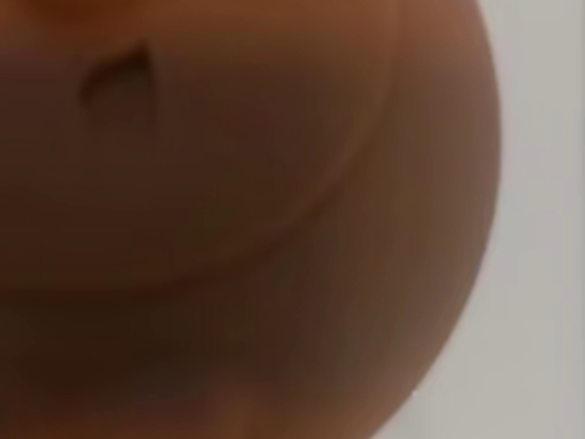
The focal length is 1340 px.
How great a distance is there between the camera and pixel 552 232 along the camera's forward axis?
39.2cm

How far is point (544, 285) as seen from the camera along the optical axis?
39.0 centimetres

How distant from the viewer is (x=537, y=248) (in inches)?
15.22

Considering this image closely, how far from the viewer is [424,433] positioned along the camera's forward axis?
348mm

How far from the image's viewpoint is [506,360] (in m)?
0.376

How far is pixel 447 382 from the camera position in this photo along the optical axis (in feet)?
1.165

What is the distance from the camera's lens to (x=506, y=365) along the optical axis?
376mm
